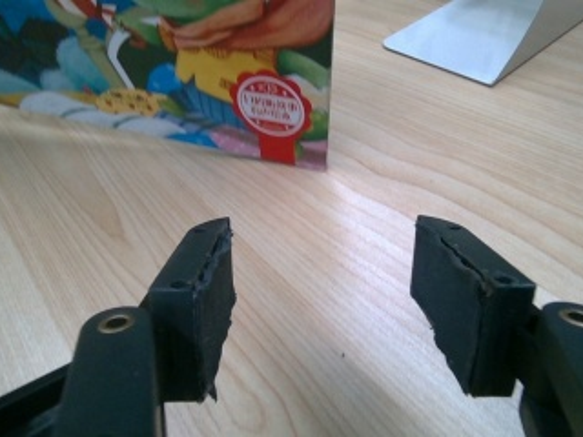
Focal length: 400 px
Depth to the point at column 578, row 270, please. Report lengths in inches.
Estimated at 5.8 in.

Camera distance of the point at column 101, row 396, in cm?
The camera is 5.1 cm from the point at column 101, row 396.

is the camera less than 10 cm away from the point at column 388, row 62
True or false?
false

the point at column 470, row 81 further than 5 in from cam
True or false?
true

